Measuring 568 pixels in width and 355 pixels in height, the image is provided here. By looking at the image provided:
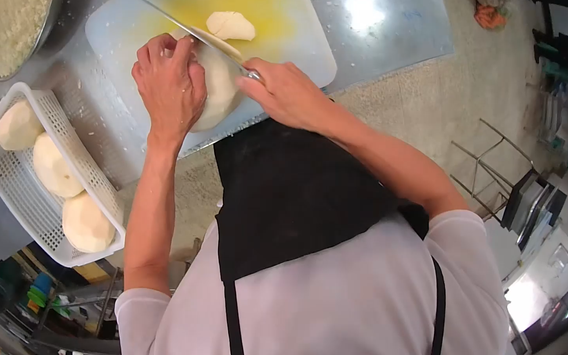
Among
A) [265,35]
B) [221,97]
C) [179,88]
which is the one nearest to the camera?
[179,88]

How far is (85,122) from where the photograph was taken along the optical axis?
1.270ft

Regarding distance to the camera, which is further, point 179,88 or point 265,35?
point 265,35

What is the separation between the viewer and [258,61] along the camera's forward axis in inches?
11.50

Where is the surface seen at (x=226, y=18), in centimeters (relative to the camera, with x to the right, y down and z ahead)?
(-9.0, -26.5, 33.1)

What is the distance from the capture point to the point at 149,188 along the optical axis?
295 millimetres

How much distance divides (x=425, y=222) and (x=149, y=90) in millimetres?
353

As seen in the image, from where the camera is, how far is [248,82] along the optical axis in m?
0.290

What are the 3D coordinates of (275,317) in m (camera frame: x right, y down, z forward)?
(-0.004, 0.108, 0.164)

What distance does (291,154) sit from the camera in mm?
377

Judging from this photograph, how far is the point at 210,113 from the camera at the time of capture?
1.080 feet

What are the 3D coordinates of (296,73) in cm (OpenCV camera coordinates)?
(1.8, -13.1, 28.5)

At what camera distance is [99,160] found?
0.446 m

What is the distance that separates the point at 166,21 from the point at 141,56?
0.107m

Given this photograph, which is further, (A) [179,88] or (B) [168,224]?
(B) [168,224]

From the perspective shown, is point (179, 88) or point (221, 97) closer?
point (179, 88)

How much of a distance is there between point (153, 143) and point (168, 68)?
10.3 centimetres

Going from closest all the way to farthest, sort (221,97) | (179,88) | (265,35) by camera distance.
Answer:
(179,88), (221,97), (265,35)

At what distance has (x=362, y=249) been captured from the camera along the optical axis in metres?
0.197

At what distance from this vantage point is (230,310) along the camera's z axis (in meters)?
0.173

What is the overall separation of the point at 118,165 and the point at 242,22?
414 mm

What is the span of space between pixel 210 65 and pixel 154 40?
0.291 feet

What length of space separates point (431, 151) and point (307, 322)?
1924 mm
